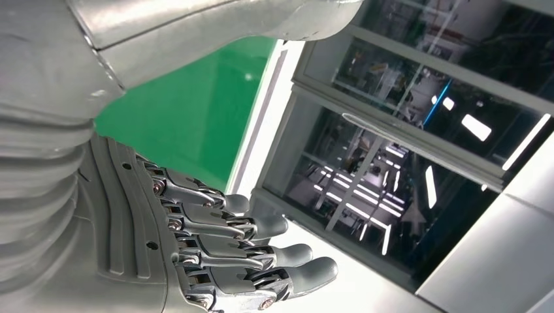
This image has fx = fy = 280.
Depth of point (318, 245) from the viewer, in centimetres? 280.3 centimetres
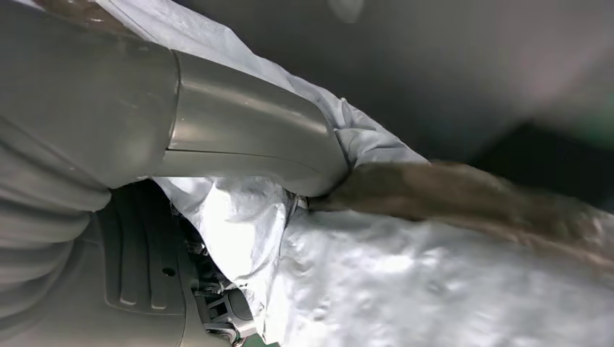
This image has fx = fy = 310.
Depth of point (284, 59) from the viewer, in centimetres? 19.4 centimetres
